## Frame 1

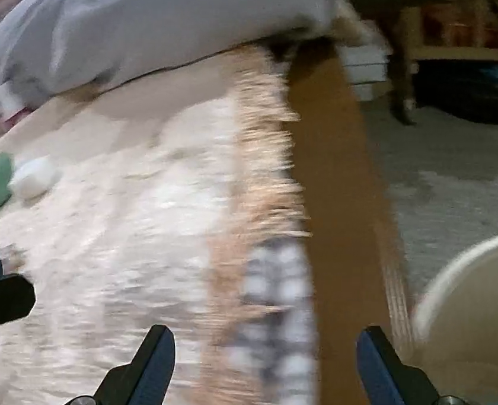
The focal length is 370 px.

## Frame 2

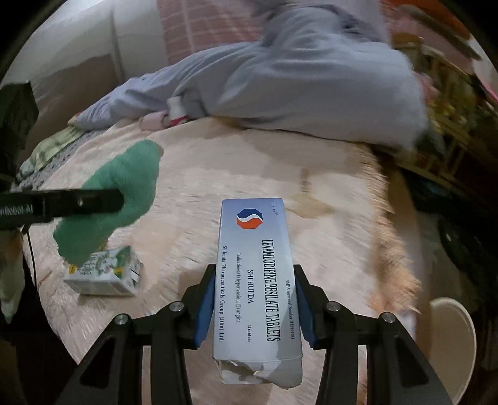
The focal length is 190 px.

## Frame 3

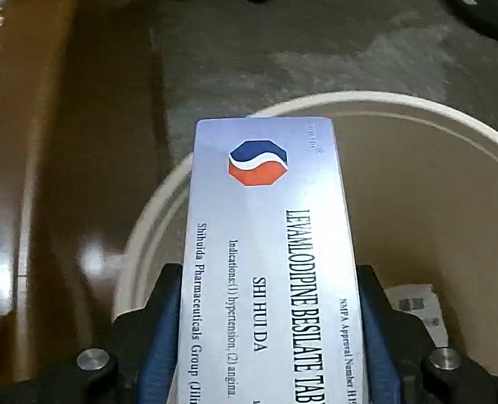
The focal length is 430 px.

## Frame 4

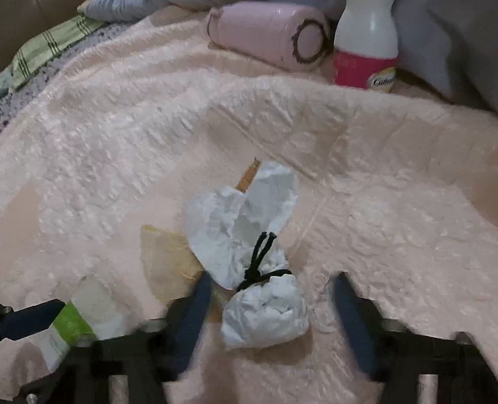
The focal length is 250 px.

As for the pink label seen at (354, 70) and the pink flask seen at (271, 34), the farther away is the pink flask.
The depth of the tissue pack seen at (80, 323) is 10.8 centimeters.
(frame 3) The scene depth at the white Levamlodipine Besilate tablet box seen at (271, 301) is 10.1 centimeters.
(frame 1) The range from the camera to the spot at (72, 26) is 35.8 centimeters.
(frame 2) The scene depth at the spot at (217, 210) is 25.4 centimeters.
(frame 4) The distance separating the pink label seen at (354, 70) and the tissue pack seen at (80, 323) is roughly 24.0 centimeters.
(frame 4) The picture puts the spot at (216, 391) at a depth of 9.7 centimeters.
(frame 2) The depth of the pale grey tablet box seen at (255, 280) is 8.9 centimeters.
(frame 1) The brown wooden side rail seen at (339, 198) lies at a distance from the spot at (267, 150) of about 6.0 centimeters.
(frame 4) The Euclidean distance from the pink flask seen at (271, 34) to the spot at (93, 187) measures 19.4 centimeters.
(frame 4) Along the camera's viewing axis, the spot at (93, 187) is 17.5 centimeters out.
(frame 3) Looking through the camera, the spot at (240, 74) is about 83.0 centimeters away.
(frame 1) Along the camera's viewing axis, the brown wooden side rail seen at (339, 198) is 23.1 centimeters out.
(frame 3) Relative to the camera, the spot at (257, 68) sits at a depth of 83.4 centimeters.
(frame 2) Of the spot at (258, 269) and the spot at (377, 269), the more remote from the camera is the spot at (377, 269).
